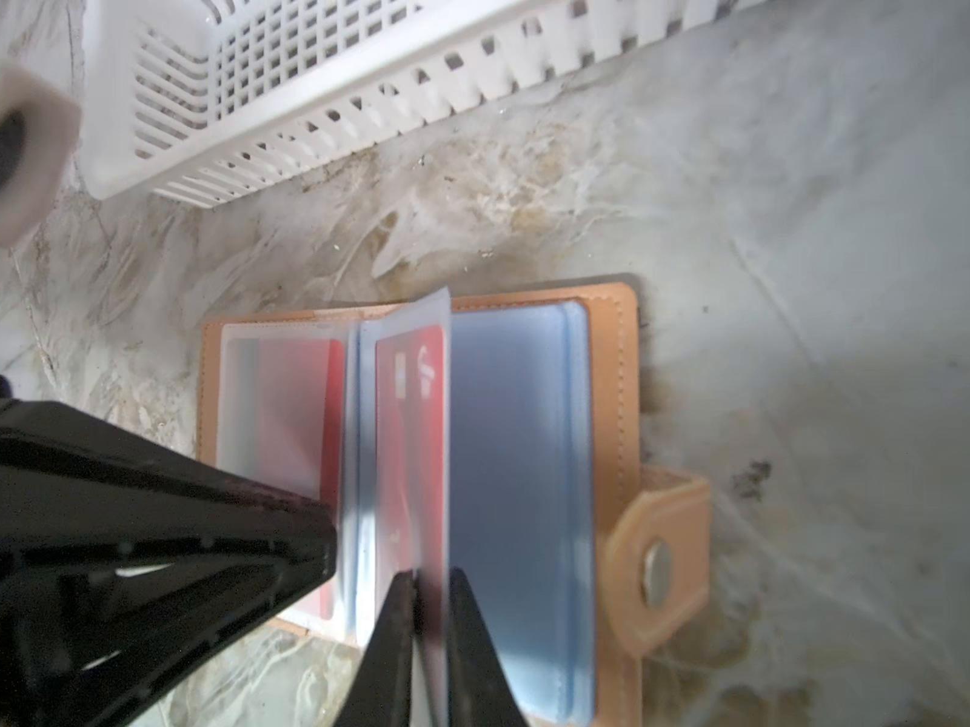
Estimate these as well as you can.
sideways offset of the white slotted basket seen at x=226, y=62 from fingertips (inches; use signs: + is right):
-4
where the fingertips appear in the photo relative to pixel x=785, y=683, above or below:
above
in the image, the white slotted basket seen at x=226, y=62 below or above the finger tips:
above
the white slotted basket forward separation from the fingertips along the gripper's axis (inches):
6
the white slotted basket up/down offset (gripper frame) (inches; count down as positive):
-5
